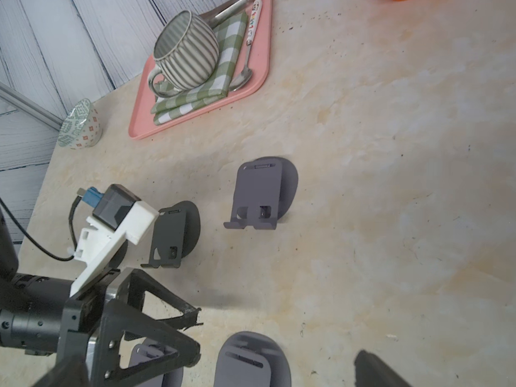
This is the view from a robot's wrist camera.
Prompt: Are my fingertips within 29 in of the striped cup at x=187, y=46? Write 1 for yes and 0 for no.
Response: 1

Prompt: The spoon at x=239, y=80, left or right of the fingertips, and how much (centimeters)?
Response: Right by 2.3 cm.

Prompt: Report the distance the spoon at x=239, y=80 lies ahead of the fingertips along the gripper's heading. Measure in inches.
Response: 15.0 in.

